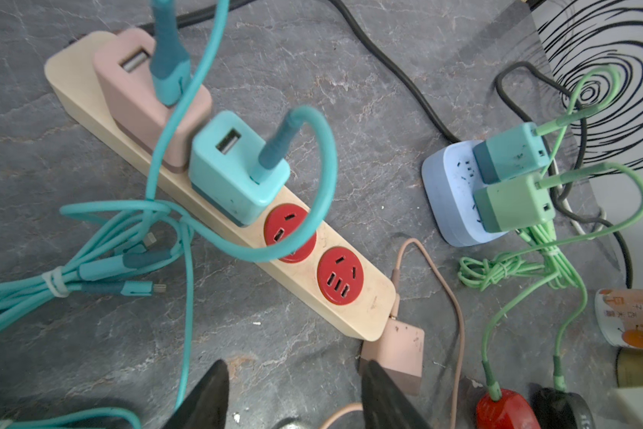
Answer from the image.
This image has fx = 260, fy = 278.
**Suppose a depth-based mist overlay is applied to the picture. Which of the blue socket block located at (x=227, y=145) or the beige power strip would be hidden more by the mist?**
The beige power strip.

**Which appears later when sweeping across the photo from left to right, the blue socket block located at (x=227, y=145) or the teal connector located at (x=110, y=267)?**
The blue socket block.

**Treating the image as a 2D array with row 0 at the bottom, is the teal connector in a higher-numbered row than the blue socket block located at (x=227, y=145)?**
No.

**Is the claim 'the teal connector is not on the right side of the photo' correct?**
Yes.

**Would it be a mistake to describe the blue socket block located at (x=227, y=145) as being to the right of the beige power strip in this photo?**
Yes.

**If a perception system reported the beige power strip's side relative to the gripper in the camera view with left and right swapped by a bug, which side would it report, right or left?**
Left.

